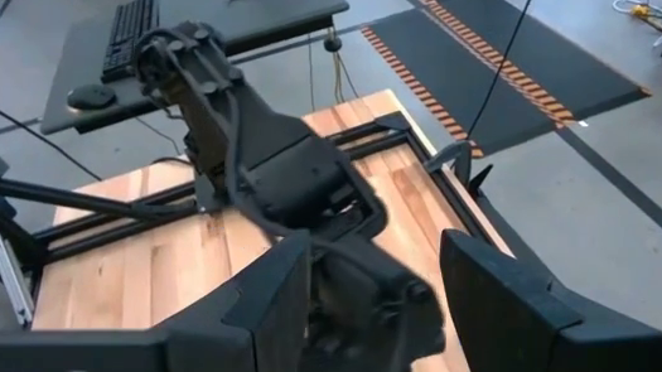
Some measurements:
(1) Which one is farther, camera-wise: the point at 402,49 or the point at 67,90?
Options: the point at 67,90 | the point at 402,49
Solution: the point at 402,49
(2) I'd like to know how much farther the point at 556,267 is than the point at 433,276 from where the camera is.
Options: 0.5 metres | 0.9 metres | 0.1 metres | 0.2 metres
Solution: 0.9 metres
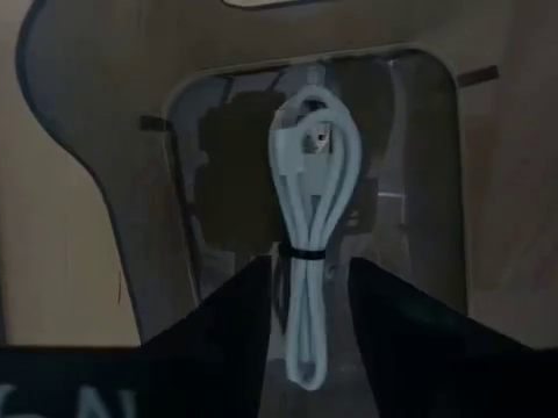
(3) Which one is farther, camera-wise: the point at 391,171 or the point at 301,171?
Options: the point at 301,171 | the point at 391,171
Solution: the point at 391,171
